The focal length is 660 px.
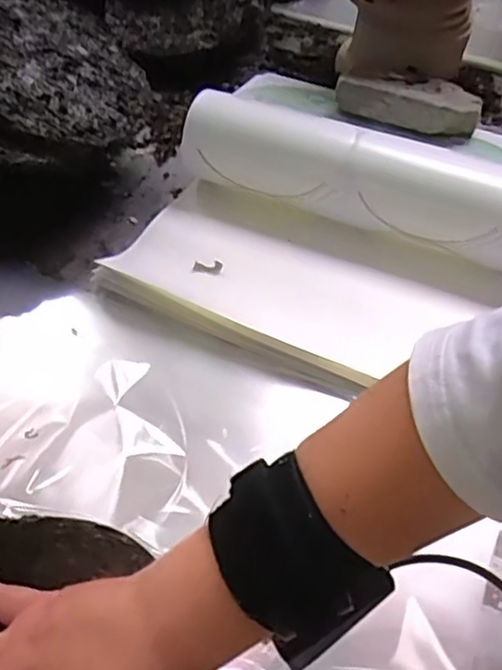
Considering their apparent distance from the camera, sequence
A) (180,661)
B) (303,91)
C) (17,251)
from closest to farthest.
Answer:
1. (180,661)
2. (17,251)
3. (303,91)

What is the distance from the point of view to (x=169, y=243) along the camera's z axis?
61.6 cm

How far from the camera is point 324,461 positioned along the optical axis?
310 mm

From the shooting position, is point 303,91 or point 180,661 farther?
point 303,91

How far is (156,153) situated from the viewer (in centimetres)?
74.5

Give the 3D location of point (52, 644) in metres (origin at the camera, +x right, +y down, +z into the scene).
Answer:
(-0.093, 0.145, 0.321)

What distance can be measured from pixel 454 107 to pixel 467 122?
0.021m

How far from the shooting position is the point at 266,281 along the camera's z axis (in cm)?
59.7

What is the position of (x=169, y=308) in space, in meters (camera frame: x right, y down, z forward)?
(-0.067, -0.022, 0.552)

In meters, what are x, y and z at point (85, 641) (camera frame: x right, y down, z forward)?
(-0.076, 0.141, 0.313)

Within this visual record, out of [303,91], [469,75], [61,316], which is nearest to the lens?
[61,316]

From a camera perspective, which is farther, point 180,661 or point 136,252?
point 136,252

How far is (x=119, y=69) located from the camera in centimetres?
68.3

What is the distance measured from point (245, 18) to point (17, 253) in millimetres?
420

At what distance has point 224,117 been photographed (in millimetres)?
637

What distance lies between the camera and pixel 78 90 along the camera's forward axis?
0.633 m

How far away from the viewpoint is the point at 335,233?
2.094 ft

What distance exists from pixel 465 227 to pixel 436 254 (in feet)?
0.123

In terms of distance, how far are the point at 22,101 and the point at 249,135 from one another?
0.201 metres

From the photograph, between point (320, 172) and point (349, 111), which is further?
point (349, 111)

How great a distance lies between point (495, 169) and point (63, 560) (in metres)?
0.508

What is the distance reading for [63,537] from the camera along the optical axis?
373mm

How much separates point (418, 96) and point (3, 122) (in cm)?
39.4
